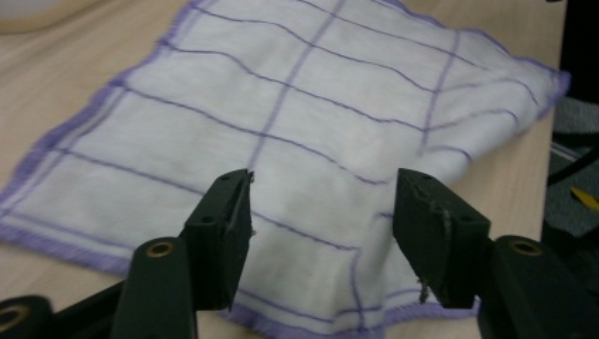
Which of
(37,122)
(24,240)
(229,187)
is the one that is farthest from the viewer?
(37,122)

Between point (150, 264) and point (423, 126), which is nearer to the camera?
point (150, 264)

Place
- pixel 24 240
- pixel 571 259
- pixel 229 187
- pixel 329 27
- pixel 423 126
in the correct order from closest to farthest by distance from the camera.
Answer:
pixel 229 187 → pixel 24 240 → pixel 423 126 → pixel 329 27 → pixel 571 259

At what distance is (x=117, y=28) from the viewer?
7.77 inches

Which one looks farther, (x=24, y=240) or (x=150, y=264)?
(x=24, y=240)

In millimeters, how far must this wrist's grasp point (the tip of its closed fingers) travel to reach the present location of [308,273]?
46

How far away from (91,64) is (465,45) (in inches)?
10.77

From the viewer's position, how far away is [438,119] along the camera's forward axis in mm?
202

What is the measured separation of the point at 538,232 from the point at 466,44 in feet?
0.54

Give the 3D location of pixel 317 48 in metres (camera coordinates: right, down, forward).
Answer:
(0.013, -0.087, 0.219)

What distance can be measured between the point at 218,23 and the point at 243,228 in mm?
179

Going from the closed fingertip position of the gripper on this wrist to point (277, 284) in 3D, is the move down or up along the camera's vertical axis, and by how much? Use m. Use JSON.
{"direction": "down", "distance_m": 0.042}

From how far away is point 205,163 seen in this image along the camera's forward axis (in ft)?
0.52

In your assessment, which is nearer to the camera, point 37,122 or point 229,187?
point 229,187

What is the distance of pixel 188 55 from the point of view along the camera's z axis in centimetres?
19.5

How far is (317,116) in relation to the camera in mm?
186

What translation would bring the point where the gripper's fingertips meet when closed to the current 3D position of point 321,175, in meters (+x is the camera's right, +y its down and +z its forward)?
(0.002, -0.004, 0.051)

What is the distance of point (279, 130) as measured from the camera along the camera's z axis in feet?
0.58

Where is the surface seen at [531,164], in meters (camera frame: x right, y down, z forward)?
(0.149, -0.003, 0.195)

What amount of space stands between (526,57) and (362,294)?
25.4cm

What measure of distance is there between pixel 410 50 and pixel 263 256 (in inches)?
7.63

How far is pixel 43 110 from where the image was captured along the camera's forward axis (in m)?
0.16

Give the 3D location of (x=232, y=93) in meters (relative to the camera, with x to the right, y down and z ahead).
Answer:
(-0.040, -0.046, 0.184)

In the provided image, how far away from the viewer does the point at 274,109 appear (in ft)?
0.60

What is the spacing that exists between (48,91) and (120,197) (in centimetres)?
8.0

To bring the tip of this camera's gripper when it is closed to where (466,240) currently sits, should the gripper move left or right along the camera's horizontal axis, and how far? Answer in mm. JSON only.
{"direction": "right", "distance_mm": 28}

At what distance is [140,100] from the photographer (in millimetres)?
171
